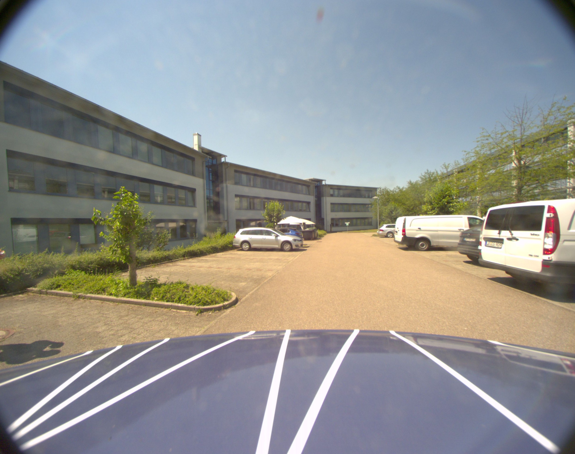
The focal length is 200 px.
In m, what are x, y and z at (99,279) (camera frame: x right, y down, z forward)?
(-5.79, 1.54, 6.18)

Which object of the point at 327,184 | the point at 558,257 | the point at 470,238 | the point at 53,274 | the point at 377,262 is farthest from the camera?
the point at 327,184

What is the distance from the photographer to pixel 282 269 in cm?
780

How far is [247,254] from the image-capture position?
12.3m

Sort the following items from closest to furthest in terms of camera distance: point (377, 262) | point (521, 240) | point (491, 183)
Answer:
1. point (521, 240)
2. point (377, 262)
3. point (491, 183)

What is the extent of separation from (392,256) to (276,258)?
18.9 ft

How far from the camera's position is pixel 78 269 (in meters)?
5.80

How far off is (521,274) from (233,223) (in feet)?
81.8

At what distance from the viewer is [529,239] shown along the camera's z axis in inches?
153

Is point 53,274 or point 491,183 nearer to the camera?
point 53,274

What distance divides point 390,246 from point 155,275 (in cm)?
1370

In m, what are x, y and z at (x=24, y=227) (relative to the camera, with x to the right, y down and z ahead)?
(-13.11, -0.09, 10.00)

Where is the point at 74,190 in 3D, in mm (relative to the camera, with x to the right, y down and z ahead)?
(-12577, -2278, 11884)

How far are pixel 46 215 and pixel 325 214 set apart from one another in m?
37.7

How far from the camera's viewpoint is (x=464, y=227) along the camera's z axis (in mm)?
10056

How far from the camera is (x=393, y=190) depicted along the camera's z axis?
127ft

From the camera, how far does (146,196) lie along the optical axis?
1614 centimetres

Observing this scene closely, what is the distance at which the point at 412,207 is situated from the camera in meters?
32.6

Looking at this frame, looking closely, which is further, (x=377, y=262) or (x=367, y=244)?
(x=367, y=244)

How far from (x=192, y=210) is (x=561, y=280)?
2259 cm

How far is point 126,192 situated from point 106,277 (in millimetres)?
10884

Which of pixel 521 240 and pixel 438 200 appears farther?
pixel 438 200

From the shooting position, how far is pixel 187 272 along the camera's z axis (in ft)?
24.8
